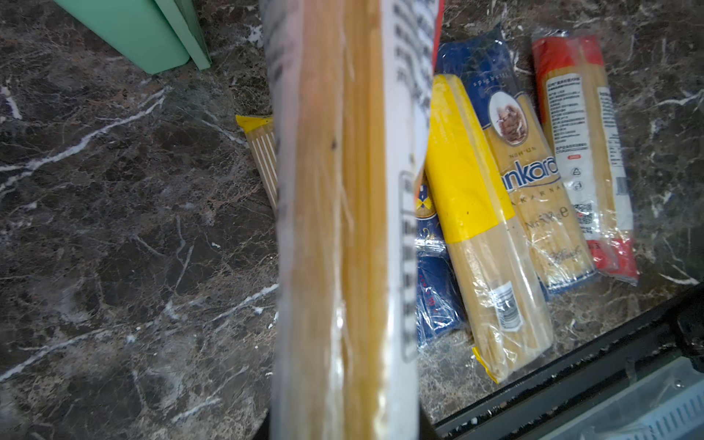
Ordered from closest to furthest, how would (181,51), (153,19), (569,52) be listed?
(153,19)
(181,51)
(569,52)

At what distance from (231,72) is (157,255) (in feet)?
0.684

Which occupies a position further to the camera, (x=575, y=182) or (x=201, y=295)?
(x=575, y=182)

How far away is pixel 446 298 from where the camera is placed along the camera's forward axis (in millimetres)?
249

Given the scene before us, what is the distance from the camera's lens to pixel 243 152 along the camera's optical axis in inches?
11.05

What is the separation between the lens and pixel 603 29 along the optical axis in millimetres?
355

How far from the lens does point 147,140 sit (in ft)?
0.893

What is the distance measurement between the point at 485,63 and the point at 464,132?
92mm

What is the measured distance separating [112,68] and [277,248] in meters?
0.265

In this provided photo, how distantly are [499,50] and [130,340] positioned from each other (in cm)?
47.6

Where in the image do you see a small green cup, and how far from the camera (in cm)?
[145, 34], 22.8 cm

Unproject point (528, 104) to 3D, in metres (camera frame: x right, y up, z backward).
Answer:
(0.195, 0.107, -0.262)

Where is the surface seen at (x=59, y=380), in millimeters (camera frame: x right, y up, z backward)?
(-274, -152, -237)

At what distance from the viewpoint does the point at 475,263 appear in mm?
217

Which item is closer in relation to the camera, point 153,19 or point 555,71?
point 153,19

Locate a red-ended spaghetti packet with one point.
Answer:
[343,228]

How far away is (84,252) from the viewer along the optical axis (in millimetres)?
253

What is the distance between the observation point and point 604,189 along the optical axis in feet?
0.949

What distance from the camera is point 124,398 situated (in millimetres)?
241
